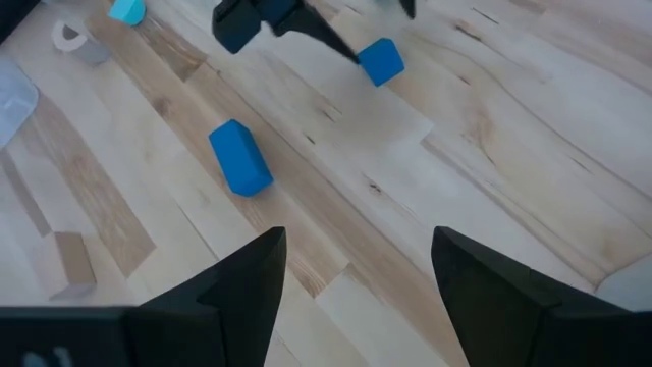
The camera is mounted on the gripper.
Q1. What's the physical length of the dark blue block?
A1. 7 centimetres

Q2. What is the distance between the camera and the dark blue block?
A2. 29 centimetres

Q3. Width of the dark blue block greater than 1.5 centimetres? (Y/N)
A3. Y

